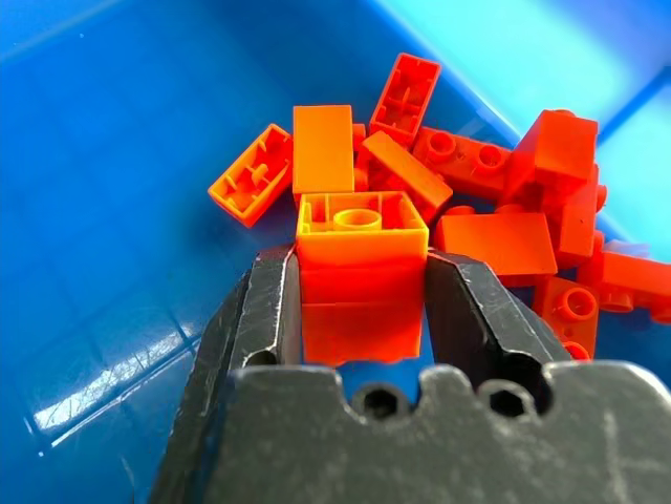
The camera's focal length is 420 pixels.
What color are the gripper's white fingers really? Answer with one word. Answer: Black
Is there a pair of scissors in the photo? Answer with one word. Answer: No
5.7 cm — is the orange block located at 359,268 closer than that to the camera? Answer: Nope
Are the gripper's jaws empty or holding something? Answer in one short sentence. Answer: The gripper's jaws are holding toy bricks.
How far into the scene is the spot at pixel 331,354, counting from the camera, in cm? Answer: 11.0
